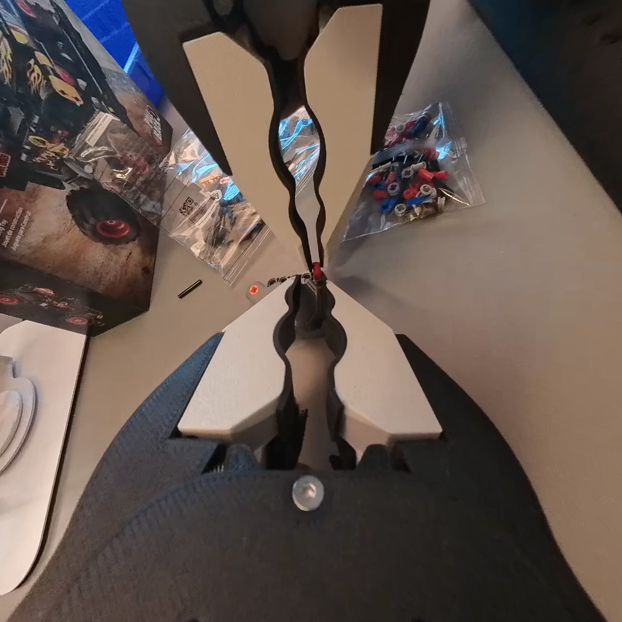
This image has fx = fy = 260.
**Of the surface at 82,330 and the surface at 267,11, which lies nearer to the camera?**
surface at 267,11

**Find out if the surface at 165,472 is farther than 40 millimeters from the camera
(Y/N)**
Y

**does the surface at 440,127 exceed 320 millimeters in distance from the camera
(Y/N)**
N

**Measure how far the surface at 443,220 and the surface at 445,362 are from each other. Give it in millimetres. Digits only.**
87

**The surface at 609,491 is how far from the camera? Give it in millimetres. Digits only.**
99

